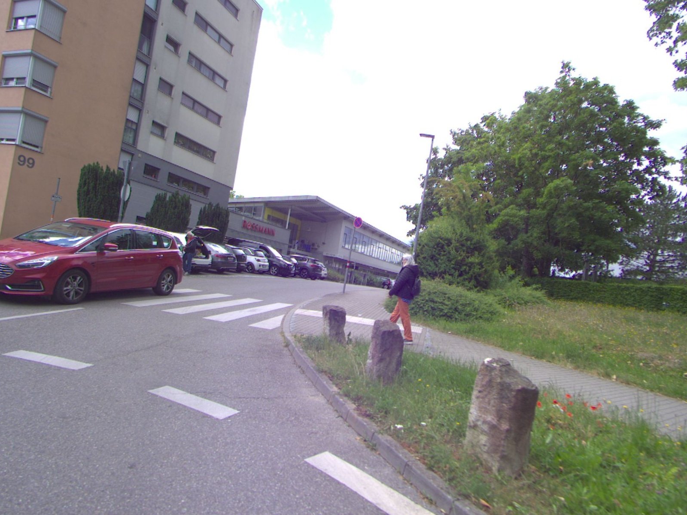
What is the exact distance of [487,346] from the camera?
9.19 meters

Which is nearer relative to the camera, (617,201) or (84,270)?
(84,270)

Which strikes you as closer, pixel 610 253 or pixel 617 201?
pixel 610 253

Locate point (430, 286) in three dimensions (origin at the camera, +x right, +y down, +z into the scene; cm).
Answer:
(274, 88, 1327)

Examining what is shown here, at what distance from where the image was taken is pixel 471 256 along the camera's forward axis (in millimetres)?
15794

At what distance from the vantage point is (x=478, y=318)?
1203cm

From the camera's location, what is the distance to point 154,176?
28.6 meters

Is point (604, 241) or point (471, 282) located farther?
point (604, 241)

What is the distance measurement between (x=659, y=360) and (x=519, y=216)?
1570 centimetres

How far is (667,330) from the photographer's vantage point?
12267mm

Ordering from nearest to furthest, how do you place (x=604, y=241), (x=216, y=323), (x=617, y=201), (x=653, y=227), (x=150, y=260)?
(x=216, y=323) < (x=150, y=260) < (x=604, y=241) < (x=617, y=201) < (x=653, y=227)

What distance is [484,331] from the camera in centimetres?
1036

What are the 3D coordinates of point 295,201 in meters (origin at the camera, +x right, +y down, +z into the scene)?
(-5.01, -5.68, 44.73)

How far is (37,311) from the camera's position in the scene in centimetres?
719

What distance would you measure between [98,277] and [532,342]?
9404mm

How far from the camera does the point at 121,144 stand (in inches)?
1013

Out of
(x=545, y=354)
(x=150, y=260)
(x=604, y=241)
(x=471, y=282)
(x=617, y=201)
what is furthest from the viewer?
(x=617, y=201)

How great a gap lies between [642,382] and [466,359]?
3.02 meters

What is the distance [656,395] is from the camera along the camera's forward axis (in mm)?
6675

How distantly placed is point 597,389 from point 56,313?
8.87 meters

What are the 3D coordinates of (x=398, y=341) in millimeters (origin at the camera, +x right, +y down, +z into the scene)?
(649, 956, 4963)

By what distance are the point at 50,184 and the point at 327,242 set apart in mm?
33074

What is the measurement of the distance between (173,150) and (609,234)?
29.0 meters
